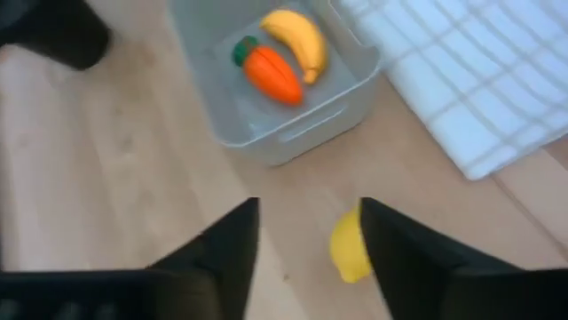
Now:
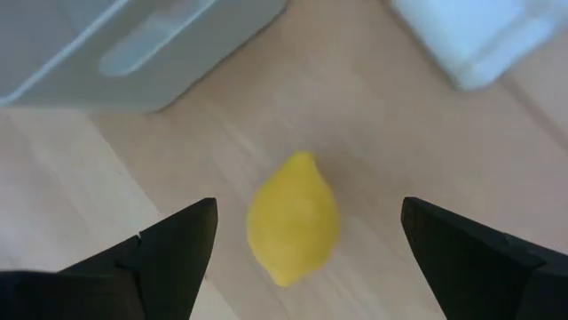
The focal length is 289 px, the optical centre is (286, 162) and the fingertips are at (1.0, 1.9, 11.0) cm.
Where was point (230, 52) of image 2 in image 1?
[326, 140]
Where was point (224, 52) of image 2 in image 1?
[326, 140]
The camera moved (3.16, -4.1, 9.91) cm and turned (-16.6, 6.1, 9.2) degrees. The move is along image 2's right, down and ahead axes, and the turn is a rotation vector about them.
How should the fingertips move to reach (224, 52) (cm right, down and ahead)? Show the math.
In image 1: (326, 140)
Lens distortion: small
With the camera's turn undone = (326, 140) rotated by (16.6, -6.1, -9.2) degrees = (285, 48)
Disparity in x = 285 - 224 = 61 px
Pixels from centre = 285 - 286 = -1 px
Depth = (focal length * move right - pixels from centre * move ahead) / disparity = (289 * 3.16 - (-1) * 9.91) / 61 = (913.24 - (-9.91)) / 61 = 923.15 / 61 = 15.1 cm
Right of the camera = (x - centre x) * depth / focal length = (224 - 286) * 15.1 / 289 = -3.2 cm
Down from the camera = (y - centre y) * depth / focal length = (52 - 162) * 15.1 / 289 = -5.7 cm
Offset = (right, down, depth) - fingertips = (-3.2, -5.7, 15.1) - (1.0, 1.9, 11.0) = (-4.2, -7.6, 4.1) cm
Would the fingertips close on that exact spot? no
